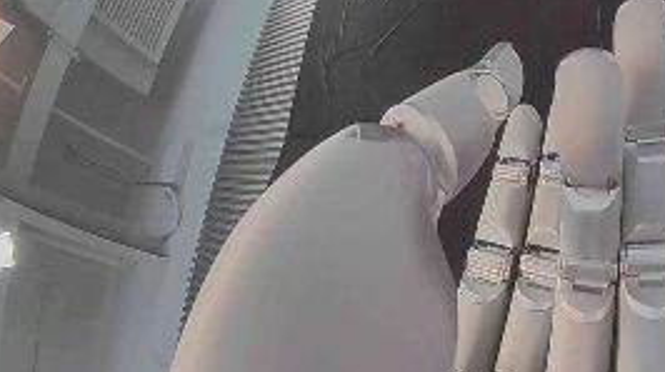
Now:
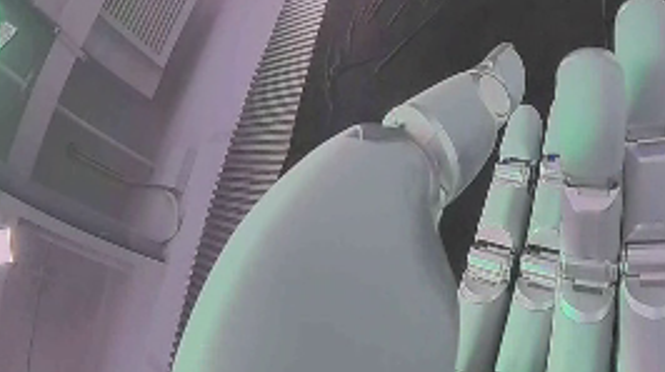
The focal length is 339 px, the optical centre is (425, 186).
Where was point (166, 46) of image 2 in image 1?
[160, 41]
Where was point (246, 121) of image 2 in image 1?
[242, 111]
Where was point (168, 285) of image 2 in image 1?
[170, 280]
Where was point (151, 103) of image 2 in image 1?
[147, 100]
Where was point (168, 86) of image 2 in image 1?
[164, 81]
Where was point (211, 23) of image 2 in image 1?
[204, 17]
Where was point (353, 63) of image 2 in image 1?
[348, 48]
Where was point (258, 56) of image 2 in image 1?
[253, 46]
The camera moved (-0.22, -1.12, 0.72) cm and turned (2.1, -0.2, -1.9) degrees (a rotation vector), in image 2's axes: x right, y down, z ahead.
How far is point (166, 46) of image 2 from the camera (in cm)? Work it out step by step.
In image 1: (160, 41)
Lens distortion: too large to triangulate
Depth ≈ 159.7 cm
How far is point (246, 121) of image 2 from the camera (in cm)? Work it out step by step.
In image 1: (242, 111)
Lens distortion: too large to triangulate
Depth ≈ 140.5 cm
